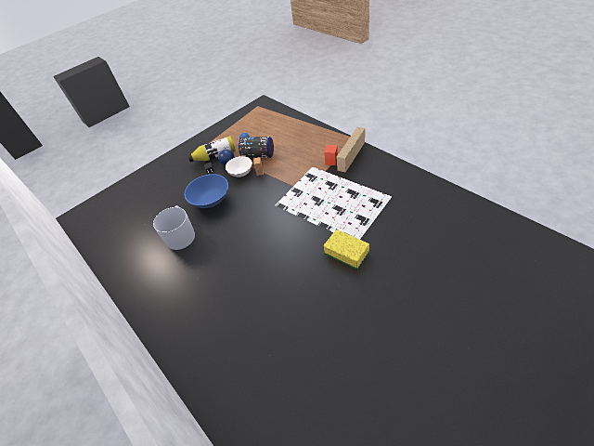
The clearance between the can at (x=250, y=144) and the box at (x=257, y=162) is 3.5 cm.
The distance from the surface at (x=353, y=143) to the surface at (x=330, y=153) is 8.3 cm.
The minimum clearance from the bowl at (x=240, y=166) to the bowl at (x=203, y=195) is 3.5 cm.
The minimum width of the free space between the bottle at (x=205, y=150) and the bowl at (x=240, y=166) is 6.4 cm.
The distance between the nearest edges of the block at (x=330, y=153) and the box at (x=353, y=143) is 1.5 cm.
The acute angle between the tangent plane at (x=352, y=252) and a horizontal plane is 1°.
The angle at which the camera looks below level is 48°.
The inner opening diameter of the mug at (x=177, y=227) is 9.5 cm.
